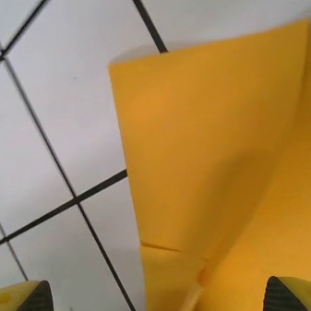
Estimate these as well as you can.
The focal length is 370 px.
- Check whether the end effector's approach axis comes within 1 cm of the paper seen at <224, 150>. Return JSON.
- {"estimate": false}
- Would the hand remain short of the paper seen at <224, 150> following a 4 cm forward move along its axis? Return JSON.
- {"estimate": true}
